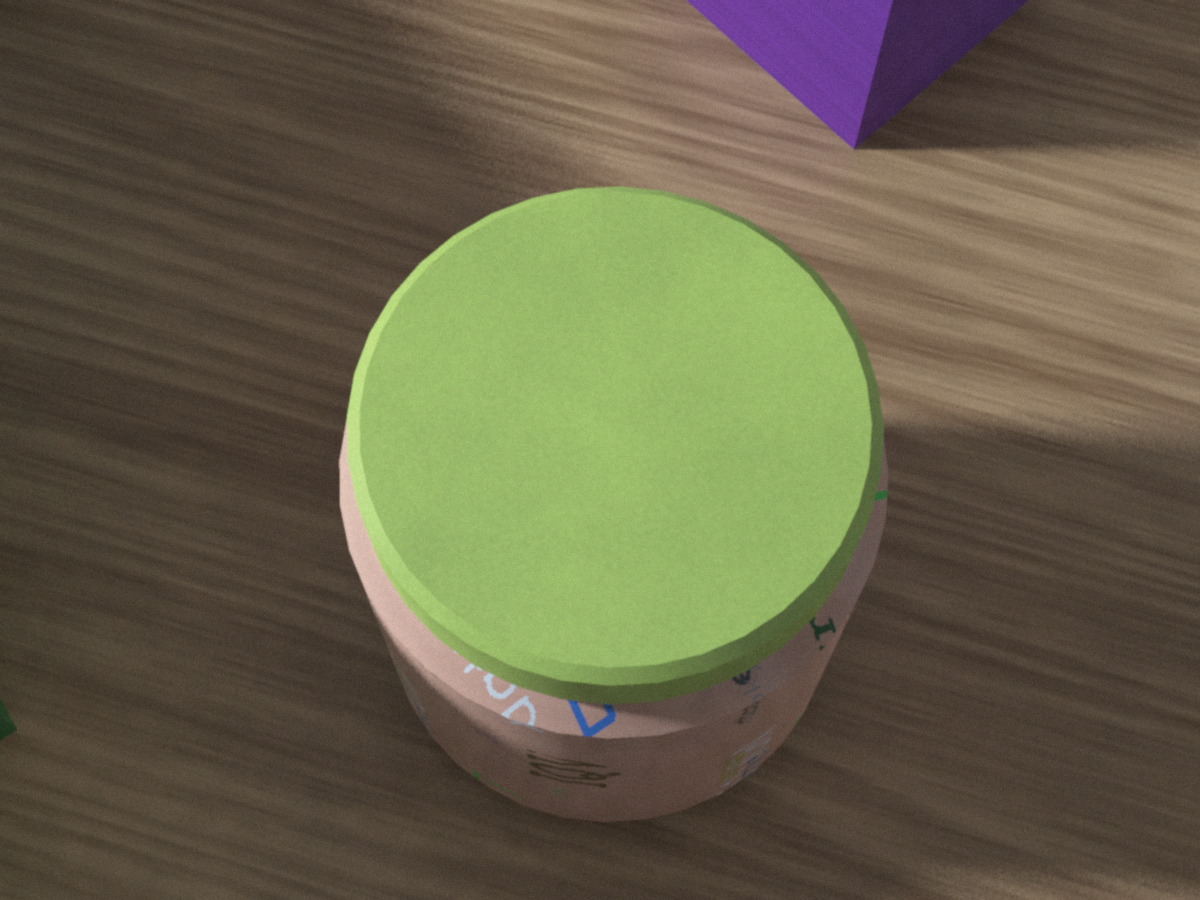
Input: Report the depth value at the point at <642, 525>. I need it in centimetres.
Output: 25.7 centimetres
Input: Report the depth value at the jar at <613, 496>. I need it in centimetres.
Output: 25.8 centimetres
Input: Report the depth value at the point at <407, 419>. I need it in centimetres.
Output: 26.2 centimetres
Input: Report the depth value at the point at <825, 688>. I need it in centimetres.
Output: 34.7 centimetres
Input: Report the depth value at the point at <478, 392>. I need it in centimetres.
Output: 26.4 centimetres
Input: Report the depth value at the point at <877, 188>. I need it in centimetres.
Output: 38.5 centimetres
